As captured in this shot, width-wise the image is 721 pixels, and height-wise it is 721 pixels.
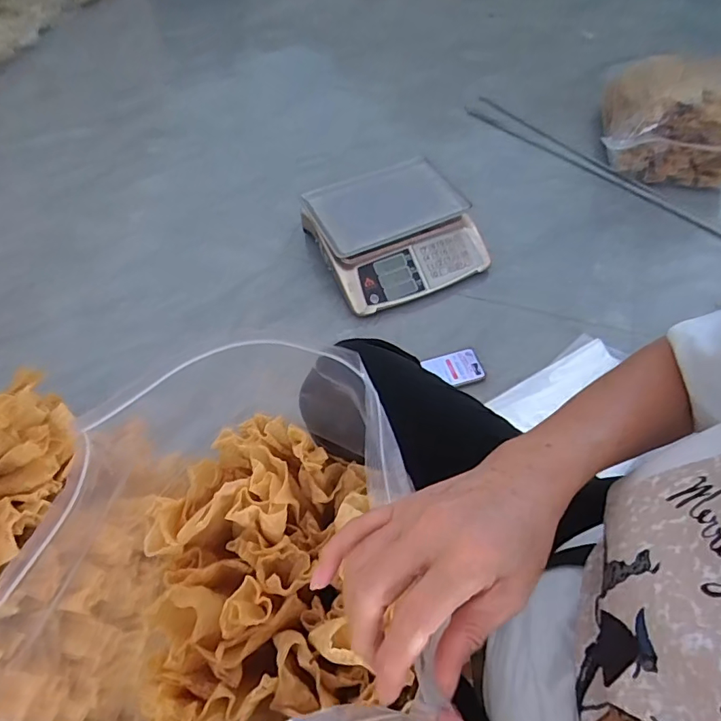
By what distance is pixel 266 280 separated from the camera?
111.9cm

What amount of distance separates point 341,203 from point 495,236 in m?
0.359

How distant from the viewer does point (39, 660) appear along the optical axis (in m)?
0.544

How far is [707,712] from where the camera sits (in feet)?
0.639

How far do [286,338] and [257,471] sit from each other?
0.628m

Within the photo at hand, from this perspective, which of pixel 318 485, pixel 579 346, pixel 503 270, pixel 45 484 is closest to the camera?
pixel 318 485

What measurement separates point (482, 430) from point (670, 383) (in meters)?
0.159

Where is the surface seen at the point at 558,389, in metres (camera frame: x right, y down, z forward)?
(0.360, 0.052, 0.879)

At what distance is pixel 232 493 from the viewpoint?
41.9cm

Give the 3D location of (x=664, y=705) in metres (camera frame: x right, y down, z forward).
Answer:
(0.137, 0.155, 0.216)

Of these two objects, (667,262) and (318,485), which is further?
(667,262)

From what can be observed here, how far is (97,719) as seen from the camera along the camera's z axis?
1.857 ft

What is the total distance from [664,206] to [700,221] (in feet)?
0.281

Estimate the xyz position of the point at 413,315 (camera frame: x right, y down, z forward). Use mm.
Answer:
(110, -93, 1009)

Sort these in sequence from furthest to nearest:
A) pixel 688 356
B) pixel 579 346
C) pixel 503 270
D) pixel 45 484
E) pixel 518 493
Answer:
1. pixel 503 270
2. pixel 579 346
3. pixel 45 484
4. pixel 688 356
5. pixel 518 493

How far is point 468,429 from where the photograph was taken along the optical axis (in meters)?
0.453

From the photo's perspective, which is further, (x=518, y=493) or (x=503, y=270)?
(x=503, y=270)

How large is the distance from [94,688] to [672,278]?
1.242 m

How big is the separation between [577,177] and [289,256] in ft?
2.462

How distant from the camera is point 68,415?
0.674 m

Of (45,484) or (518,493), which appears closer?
(518,493)

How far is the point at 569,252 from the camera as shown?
1101 millimetres

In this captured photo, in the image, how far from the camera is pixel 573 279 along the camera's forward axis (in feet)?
3.475
